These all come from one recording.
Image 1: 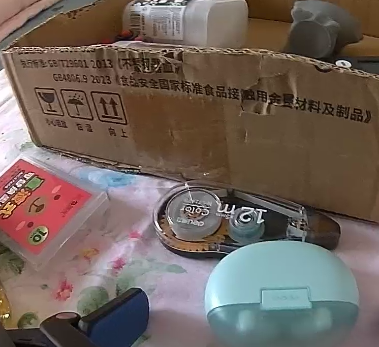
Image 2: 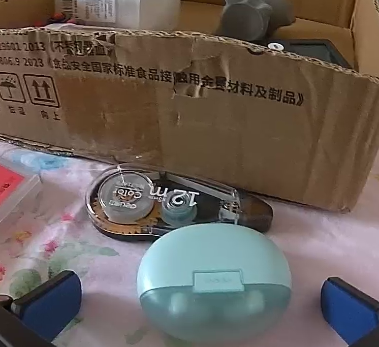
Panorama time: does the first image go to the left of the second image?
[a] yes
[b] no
a
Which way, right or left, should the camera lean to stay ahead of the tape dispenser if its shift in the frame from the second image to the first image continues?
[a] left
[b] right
b
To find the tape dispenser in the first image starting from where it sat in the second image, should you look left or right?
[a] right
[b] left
a
